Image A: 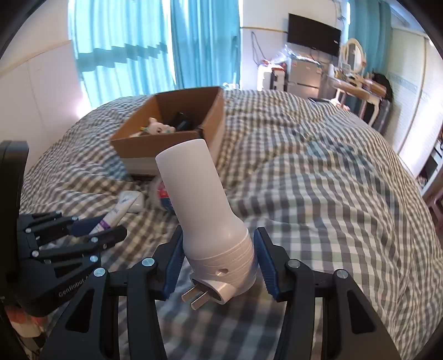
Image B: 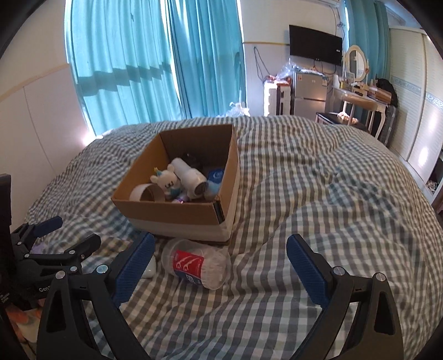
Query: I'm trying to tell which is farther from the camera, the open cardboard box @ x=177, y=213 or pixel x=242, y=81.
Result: pixel x=242, y=81
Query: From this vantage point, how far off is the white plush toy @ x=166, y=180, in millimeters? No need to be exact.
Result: 333
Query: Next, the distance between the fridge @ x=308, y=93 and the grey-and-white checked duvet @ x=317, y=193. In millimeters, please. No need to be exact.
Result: 1749
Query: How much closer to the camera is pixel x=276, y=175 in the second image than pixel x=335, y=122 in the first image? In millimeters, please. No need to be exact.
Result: 84
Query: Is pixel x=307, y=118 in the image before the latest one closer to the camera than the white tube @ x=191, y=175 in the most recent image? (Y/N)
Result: N.
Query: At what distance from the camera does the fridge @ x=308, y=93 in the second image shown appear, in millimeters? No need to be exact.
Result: 1493
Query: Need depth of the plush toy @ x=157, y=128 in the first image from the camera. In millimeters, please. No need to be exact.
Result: 355
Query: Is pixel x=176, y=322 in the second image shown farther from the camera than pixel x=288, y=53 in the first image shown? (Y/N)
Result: N.
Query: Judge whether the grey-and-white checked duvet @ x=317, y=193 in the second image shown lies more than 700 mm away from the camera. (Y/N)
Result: N.
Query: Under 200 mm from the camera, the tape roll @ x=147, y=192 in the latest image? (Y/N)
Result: N.
